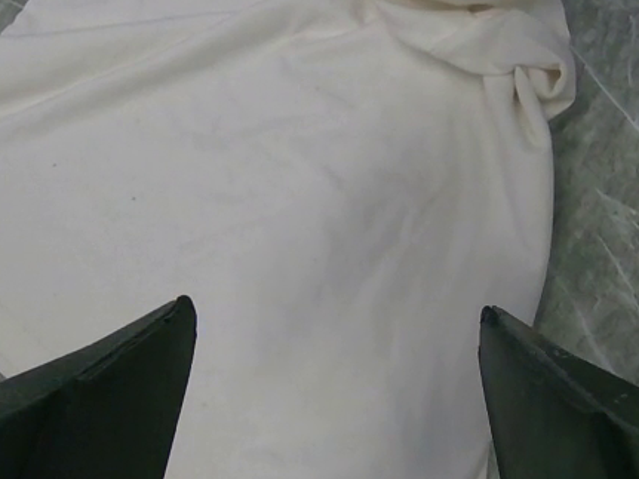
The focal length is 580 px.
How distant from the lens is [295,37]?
37.1 centimetres

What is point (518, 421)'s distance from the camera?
0.363 ft

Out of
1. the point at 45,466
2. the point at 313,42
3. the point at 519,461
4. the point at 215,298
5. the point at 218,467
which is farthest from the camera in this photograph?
the point at 313,42

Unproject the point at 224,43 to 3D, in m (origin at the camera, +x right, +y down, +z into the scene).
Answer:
(-0.062, -0.128, 0.385)

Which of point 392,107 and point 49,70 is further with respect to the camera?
point 49,70

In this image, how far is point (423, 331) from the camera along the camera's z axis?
30.0 cm

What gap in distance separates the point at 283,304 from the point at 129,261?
0.103m

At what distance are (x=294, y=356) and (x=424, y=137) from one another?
0.143 m

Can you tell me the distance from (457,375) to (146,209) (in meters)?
0.210

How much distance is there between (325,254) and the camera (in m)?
0.324

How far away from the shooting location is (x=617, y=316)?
0.281 meters

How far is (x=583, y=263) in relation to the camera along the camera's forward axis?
0.959ft

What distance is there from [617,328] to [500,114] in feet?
0.422

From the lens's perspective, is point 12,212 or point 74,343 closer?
point 74,343

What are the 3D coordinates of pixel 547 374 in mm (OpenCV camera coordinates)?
(39, 23, 95)

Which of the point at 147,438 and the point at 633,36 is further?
the point at 633,36

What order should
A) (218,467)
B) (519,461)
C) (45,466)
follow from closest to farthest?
(45,466), (519,461), (218,467)

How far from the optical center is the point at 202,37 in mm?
388

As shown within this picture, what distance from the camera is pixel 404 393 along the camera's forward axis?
29.4 cm

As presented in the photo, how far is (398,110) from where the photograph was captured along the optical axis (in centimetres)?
33.8

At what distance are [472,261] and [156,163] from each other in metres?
0.204

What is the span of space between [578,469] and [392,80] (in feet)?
0.964

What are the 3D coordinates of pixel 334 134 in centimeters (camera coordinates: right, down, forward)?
(0.9, -6.2, 34.4)
